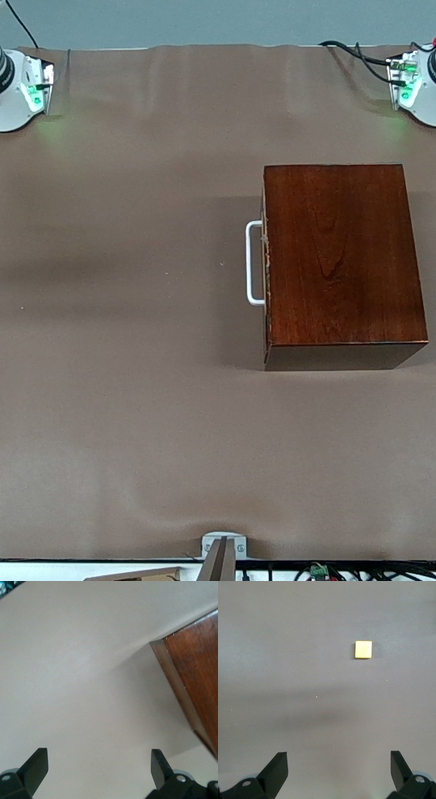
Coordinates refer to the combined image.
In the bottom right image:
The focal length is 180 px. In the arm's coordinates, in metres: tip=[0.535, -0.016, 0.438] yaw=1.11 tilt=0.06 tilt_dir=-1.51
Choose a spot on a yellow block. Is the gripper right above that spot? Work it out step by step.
Yellow block: at (364, 649)
Where the gripper would land: (352, 689)
Gap right in the picture ~ 0.036 m
Gap up in the picture ~ 0.127 m
Picture right, in the arm's axes = (cos(yaw), sin(yaw)) = (cos(1.11), sin(1.11)) = (0.445, 0.896)
Picture up, in the arm's axes = (-sin(yaw), cos(yaw)) = (-0.896, 0.445)
Move = gap right * picture right + gap up * picture up = 0.036 * (0.445, 0.896) + 0.127 * (-0.896, 0.445) = (-0.098, 0.089) m
Target = tip + move = (0.535, -0.016) + (-0.098, 0.089) = (0.437, 0.073) m
Length of the move = sqrt((-0.098)**2 + 0.089**2) = 0.132 m
Lined up (within 0.02 m)? 0.132 >= 0.02, so no
